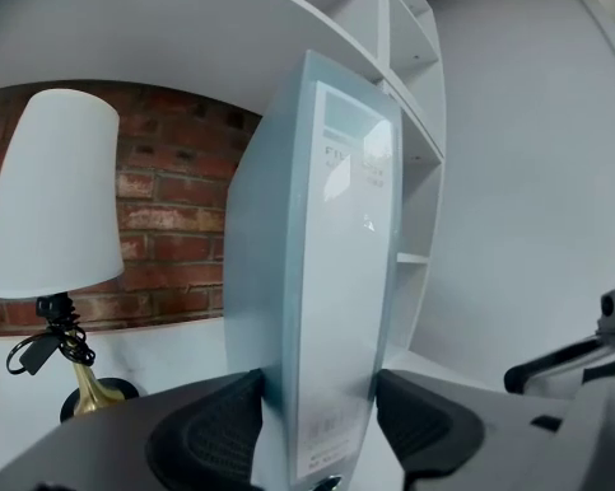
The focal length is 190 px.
Please report the distance between the lens and the point at 339,211. Report lengths in inches. Estimated at 2.6 inches.
Which lies at a shorter distance from the camera: the binder located at 322,270 or the point at 476,206? The binder located at 322,270 is closest.
Can you tell how far the point at 457,132 is from the camera? Report lengths in inches. 15.6 inches from the camera.
Tell me the distance from the viewpoint to the point at 374,108. Report lengths in inches. Around 2.9 inches.
please estimate depth for the point at 264,283
Report lengths in inches. Looks like 3.1 inches.
